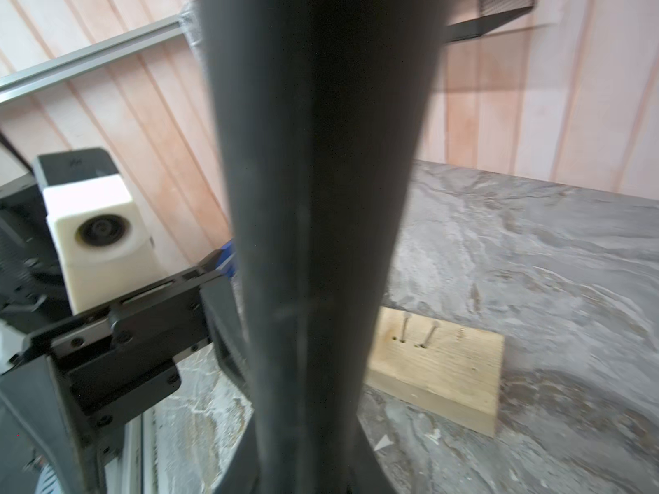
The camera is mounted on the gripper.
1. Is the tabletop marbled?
Yes, it is.
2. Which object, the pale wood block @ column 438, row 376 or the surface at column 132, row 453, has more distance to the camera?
The surface at column 132, row 453
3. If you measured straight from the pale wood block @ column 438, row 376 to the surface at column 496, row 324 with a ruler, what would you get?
Approximately 11.7 cm
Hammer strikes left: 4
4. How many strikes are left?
There are 4 hammer strikes left.
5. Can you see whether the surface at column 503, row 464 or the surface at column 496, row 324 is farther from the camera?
The surface at column 496, row 324
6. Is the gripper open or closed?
It's not clear, because the dark bar hides much of the view near the gripper.
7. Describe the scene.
A thick, dark, blurry bar runs down the middle of the view, in front of a grey marbled surface. Behind it is a pale wooden block with nails standing in it, and black and white robot-like hardware is on the left. The wall behind has pinkish, wood-like panels.
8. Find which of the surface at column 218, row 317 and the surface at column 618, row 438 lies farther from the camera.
The surface at column 618, row 438
